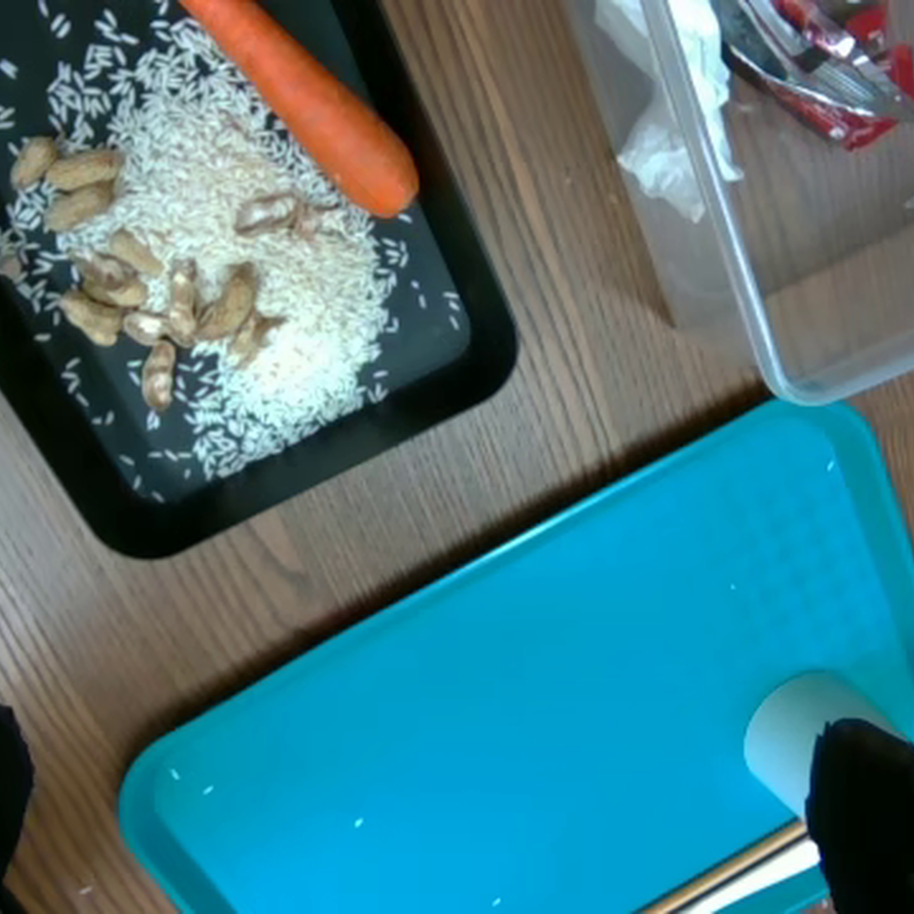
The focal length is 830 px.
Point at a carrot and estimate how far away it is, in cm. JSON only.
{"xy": [354, 143], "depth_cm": 31.0}
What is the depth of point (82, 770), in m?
0.393
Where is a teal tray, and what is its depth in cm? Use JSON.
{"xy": [478, 762], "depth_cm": 42.9}
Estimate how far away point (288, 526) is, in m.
0.376
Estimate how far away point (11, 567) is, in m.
0.359
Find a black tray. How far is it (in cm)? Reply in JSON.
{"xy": [151, 503], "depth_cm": 35.9}
